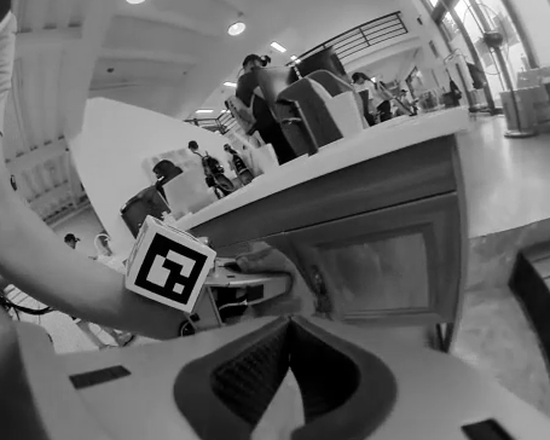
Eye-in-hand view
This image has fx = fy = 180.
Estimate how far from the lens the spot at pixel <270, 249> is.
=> 25.7 cm
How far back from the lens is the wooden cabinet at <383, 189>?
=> 21.8 cm
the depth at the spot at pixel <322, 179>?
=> 25.3 cm
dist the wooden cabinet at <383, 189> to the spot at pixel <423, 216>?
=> 7.0 cm
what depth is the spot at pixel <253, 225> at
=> 36.0 cm
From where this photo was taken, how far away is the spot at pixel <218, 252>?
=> 46.4 cm
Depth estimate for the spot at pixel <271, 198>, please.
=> 30.9 cm
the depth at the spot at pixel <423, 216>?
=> 20.4 cm
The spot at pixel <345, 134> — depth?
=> 46.4 cm
